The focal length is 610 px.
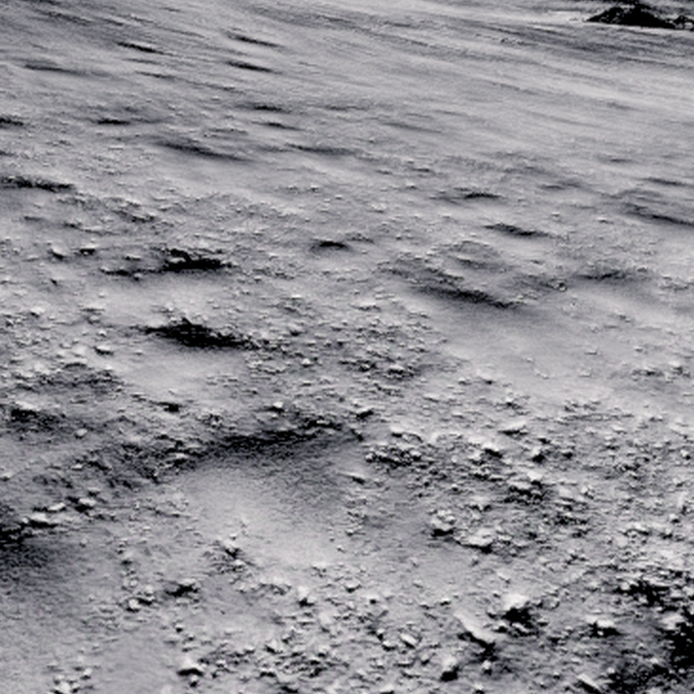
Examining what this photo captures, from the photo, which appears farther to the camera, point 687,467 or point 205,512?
point 687,467

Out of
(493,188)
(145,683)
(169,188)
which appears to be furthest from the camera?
(493,188)

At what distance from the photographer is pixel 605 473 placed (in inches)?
140

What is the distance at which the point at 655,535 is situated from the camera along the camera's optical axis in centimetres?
320

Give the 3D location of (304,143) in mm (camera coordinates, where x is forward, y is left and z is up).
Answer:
(8473, 612, 2793)

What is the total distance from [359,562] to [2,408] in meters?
2.10

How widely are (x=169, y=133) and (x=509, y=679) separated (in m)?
7.42

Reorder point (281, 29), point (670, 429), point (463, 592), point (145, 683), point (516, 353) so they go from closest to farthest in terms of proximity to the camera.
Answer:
point (145, 683)
point (463, 592)
point (670, 429)
point (516, 353)
point (281, 29)

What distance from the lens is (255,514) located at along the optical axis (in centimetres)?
292

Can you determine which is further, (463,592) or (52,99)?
(52,99)

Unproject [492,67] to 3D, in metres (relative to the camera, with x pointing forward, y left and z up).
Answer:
(18.19, -4.13, 8.04)

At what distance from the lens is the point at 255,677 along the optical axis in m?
2.25

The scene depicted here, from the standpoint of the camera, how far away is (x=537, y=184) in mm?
8418

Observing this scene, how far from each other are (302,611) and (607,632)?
1.34 m

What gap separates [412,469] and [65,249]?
133 inches

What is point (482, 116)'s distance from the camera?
11877 mm

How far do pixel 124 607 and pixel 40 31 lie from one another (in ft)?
41.8

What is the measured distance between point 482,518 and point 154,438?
1.79 m

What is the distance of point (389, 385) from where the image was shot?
402cm

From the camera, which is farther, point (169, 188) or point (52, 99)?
point (52, 99)

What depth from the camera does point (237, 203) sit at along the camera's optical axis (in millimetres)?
6196

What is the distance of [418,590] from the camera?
2.71 metres

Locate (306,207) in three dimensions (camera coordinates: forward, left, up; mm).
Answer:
(6412, 445, 1449)
